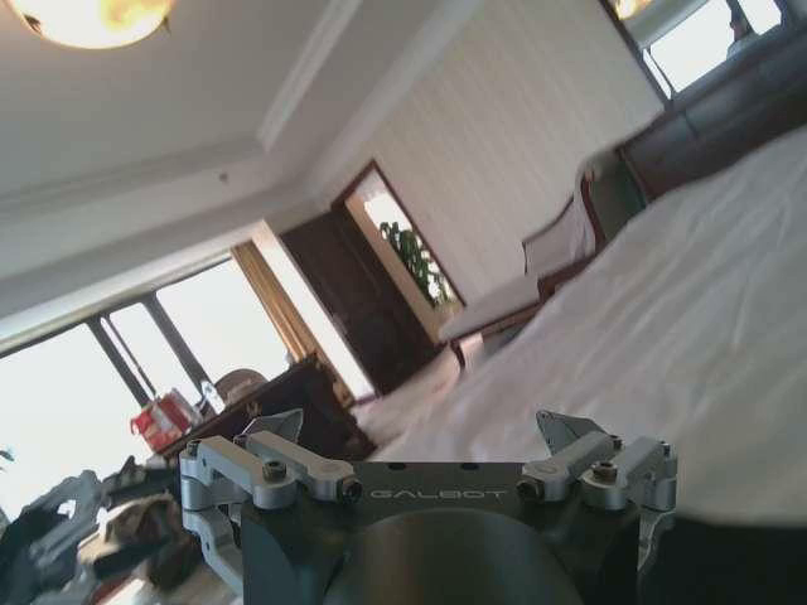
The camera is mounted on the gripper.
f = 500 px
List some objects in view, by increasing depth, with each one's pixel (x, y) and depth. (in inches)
- white bed: [689, 332], 21.4 in
- dark wooden cabinet: [757, 96], 94.1 in
- wooden upholstered chair: [605, 197], 116.6 in
- dark wooden cabinet: [328, 430], 137.0 in
- yellow curtain: [299, 340], 201.6 in
- dark wooden door: [333, 253], 205.1 in
- green potted plant: [409, 247], 205.8 in

